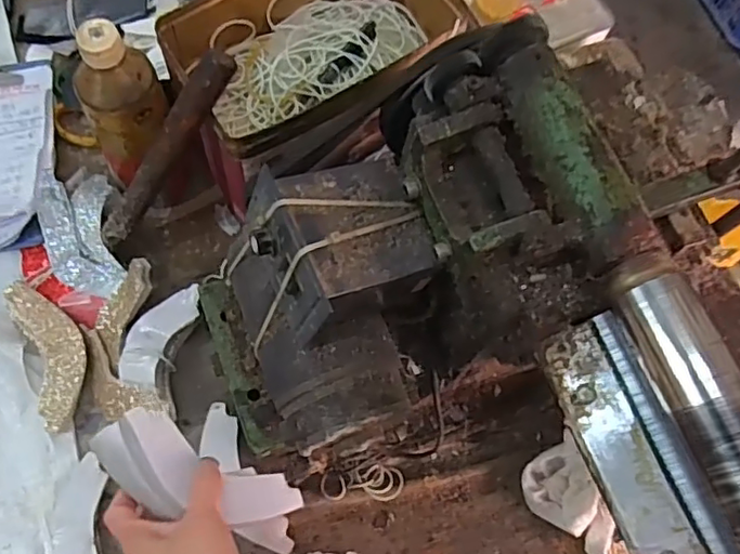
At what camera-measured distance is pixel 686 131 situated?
422 millimetres

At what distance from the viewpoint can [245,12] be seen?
1.953 ft

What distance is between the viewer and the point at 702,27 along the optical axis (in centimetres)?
171.1

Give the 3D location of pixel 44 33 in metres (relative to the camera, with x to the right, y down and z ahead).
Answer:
(-0.346, -0.256, 0.669)

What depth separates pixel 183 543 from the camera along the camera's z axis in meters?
0.349

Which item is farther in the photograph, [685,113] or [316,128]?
[316,128]

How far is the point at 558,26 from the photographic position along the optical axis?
1.286m

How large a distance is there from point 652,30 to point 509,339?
1.585m

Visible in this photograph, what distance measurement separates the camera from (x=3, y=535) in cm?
47.6

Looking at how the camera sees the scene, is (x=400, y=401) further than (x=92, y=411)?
No

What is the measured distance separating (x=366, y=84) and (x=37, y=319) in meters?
0.339

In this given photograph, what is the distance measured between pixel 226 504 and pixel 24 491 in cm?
21.5

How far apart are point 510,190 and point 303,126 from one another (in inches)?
7.72

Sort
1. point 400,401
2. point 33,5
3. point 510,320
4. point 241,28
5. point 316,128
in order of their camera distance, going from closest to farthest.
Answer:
point 510,320, point 400,401, point 316,128, point 241,28, point 33,5

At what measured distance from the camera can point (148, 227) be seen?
1.965 ft

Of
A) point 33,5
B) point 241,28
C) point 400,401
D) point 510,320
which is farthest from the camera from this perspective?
point 33,5

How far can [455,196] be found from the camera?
38.5cm

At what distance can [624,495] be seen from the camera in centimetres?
33.6

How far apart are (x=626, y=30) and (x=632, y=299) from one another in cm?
160.5

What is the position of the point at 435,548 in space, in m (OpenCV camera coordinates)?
(0.053, 0.226, 0.509)

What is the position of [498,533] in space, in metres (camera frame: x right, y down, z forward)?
(0.106, 0.216, 0.519)

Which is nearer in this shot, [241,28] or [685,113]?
[685,113]

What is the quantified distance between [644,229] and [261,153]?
0.285 metres
